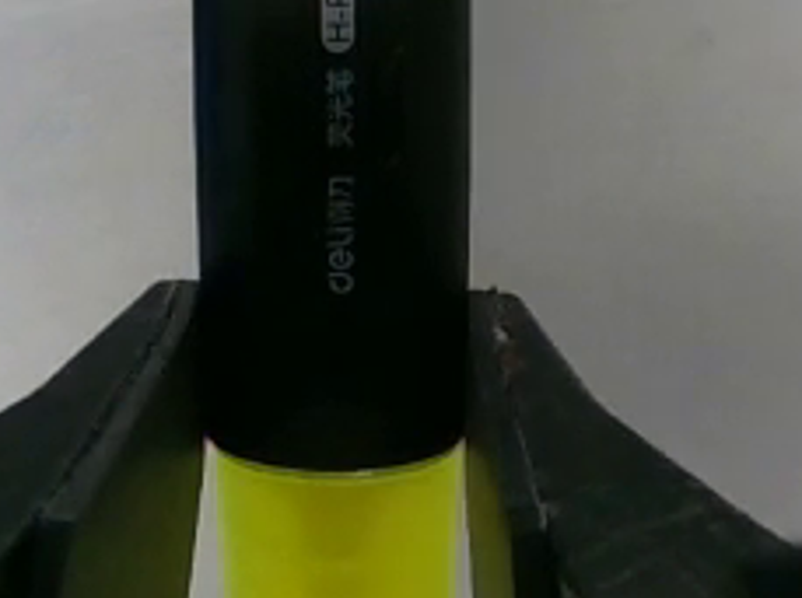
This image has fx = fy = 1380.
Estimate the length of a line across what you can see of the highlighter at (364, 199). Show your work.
Actual span ≈ 2.5 cm
Endpoints: (201, 199), (467, 199)
Span in pixels = 467 - 201 = 266 px
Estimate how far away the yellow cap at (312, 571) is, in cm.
14.7
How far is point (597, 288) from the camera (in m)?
0.225
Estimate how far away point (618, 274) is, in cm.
22.4
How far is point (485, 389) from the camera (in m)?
0.121
